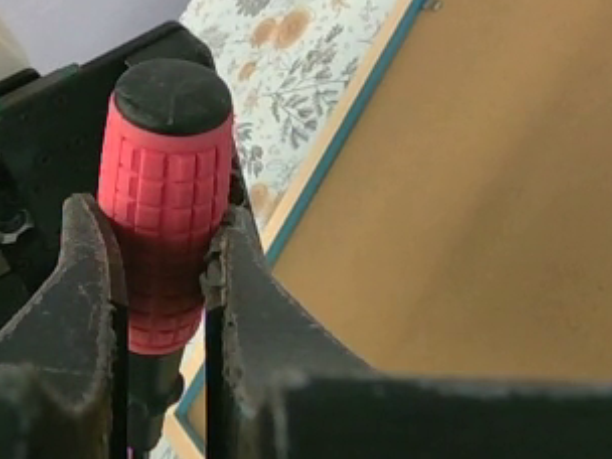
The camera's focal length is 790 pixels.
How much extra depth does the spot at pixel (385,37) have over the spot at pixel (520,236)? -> 4.9 inches
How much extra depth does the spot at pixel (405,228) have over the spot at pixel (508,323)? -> 2.7 inches
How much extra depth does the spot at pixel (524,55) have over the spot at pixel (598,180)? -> 2.3 inches
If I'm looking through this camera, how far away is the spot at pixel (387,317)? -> 17.6 inches
